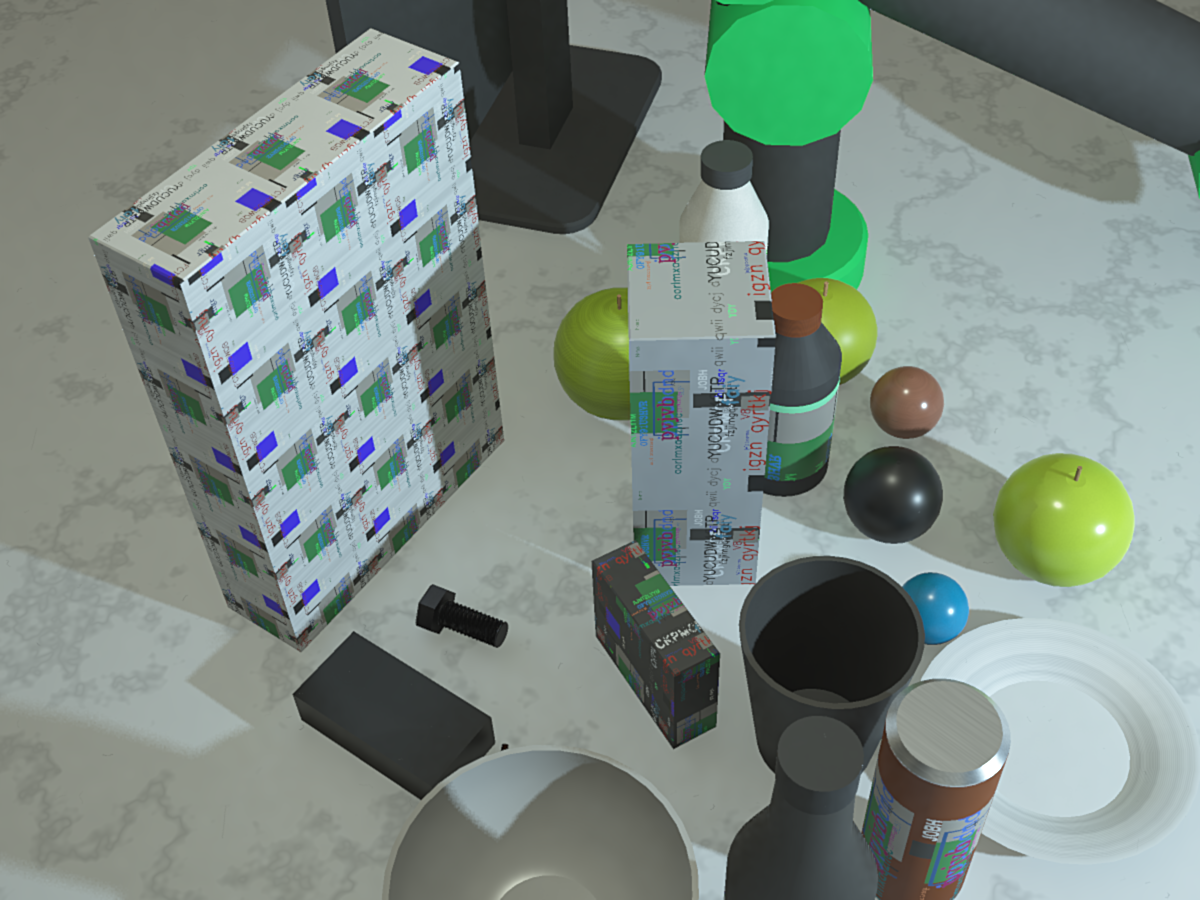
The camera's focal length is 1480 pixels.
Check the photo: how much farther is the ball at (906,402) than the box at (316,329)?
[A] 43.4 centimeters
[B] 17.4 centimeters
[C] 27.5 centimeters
[B] 17.4 centimeters
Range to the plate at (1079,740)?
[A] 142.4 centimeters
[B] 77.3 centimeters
[B] 77.3 centimeters
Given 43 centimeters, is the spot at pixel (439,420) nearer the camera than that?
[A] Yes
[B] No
[B] No
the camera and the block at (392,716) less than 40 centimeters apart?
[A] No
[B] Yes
[A] No
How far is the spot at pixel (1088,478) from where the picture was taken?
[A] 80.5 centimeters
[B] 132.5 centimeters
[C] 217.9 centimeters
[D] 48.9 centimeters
[A] 80.5 centimeters
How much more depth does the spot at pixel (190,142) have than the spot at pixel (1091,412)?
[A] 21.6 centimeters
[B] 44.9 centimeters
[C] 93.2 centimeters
[A] 21.6 centimeters
